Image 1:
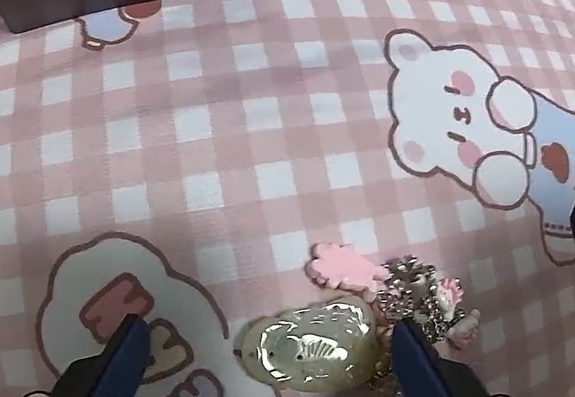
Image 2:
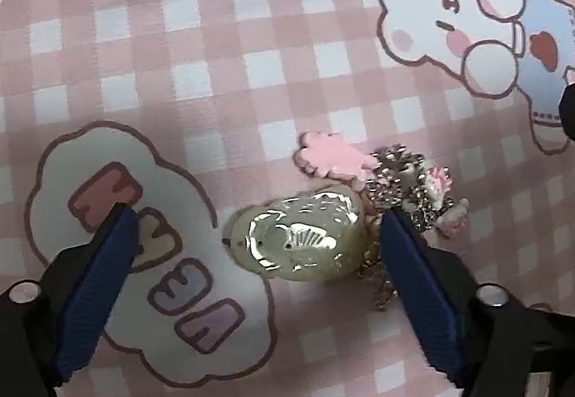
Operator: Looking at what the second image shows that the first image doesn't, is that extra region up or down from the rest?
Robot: Down.
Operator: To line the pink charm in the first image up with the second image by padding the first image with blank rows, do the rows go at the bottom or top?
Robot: Bottom.
